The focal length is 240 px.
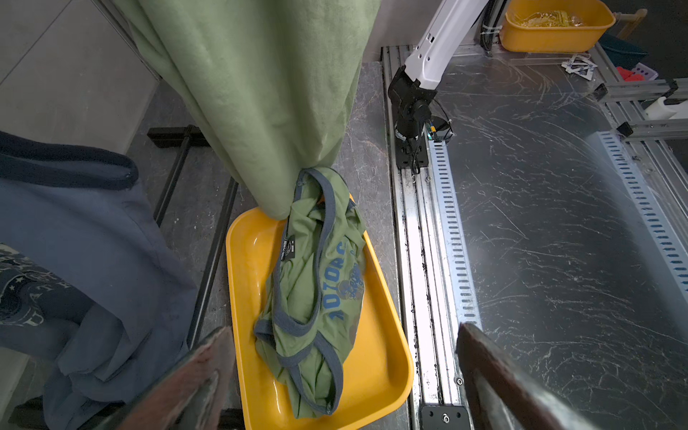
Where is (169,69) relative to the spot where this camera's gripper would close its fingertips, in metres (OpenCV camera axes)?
(-0.156, -0.164, 0.120)

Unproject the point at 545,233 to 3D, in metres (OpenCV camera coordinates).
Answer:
(0.390, 0.051, 0.465)

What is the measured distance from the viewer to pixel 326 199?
0.391m

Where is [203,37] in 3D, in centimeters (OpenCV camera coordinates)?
(-10.9, -12.2, 18.6)

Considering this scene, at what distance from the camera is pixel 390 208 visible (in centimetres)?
51.9

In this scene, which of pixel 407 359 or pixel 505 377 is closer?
pixel 505 377

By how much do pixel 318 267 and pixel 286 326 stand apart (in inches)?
3.58

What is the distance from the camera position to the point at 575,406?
356 mm

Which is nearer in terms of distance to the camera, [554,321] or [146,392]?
[146,392]

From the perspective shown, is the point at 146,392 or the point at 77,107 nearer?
the point at 146,392

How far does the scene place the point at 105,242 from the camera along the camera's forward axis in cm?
25.7

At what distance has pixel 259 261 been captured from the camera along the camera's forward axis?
1.588 ft

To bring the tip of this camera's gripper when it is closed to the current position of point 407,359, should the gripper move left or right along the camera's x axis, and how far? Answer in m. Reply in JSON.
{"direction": "right", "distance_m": 0.089}

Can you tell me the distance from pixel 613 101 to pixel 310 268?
2.631 feet

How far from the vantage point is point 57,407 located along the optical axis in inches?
14.61

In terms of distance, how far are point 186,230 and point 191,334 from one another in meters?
0.214

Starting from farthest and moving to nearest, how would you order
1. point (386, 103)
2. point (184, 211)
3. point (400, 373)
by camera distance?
point (386, 103) > point (184, 211) > point (400, 373)

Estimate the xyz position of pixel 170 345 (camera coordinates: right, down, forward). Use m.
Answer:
(-0.292, 0.221, 0.405)

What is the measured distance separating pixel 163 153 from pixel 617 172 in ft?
3.487

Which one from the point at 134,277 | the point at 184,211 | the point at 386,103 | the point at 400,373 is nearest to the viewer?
the point at 134,277

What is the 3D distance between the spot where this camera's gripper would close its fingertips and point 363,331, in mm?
359

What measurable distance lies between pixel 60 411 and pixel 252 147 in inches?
19.30

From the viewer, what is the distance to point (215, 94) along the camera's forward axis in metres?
0.223

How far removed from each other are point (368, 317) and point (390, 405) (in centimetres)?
12.5

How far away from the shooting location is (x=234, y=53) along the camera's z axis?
8.32 inches

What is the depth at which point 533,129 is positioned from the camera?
568 millimetres

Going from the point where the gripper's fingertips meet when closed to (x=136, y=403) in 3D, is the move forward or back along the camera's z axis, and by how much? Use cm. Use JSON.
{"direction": "back", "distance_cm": 3.3}
